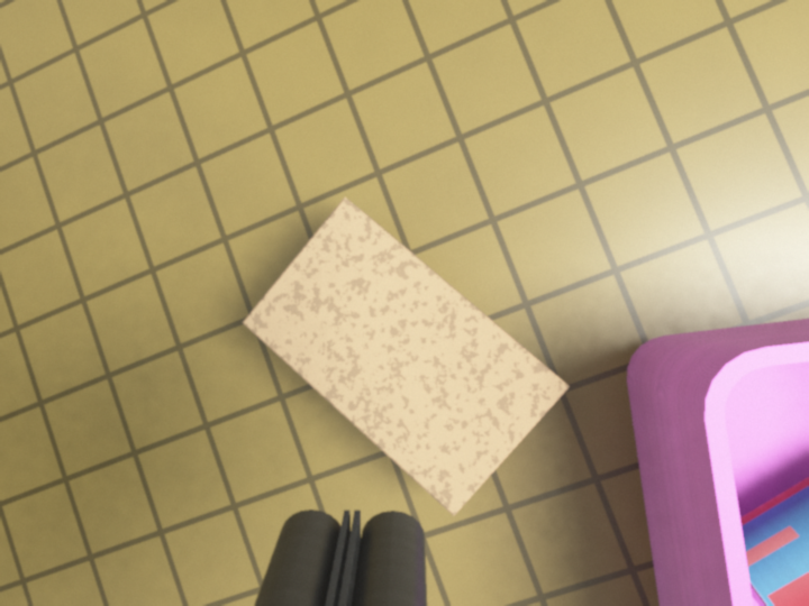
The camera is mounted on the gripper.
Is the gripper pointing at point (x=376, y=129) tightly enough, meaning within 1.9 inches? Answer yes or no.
No.
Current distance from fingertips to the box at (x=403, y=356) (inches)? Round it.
4
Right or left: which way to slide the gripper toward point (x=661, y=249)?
right
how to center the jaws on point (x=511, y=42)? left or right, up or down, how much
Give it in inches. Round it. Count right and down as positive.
[2, -5]
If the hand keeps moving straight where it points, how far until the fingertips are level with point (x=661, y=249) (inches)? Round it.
6
